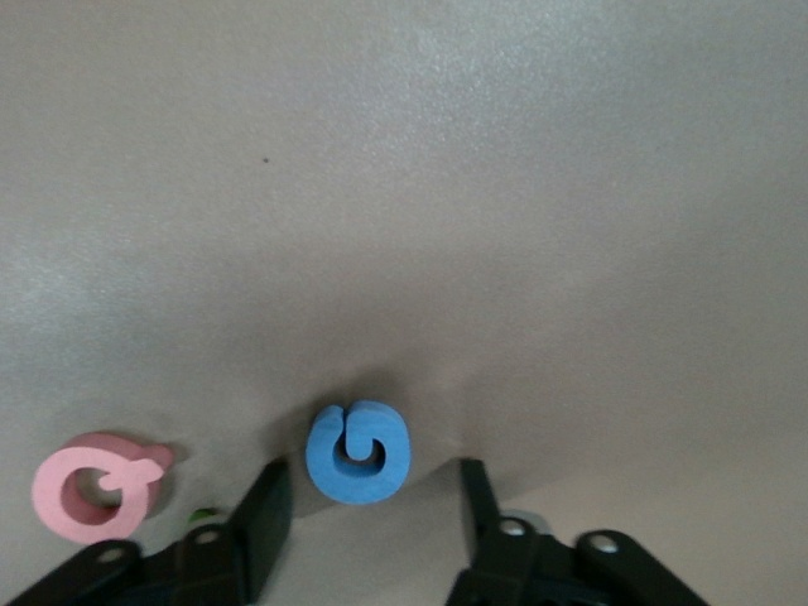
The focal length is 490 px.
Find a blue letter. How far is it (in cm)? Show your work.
Location: (360, 452)
Edges: (304, 452), (410, 452)
Size in pixels = 410 - 304 = 106 px
Physical size ≈ 3.1 cm
Distance from the camera = focal length · physical size / size in pixels = 490 · 3.1 / 106 = 14.3 cm
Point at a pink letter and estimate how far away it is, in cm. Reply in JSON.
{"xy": [100, 485], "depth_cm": 14.8}
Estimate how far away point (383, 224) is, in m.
0.139
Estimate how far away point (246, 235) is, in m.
0.137
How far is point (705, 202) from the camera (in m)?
0.145
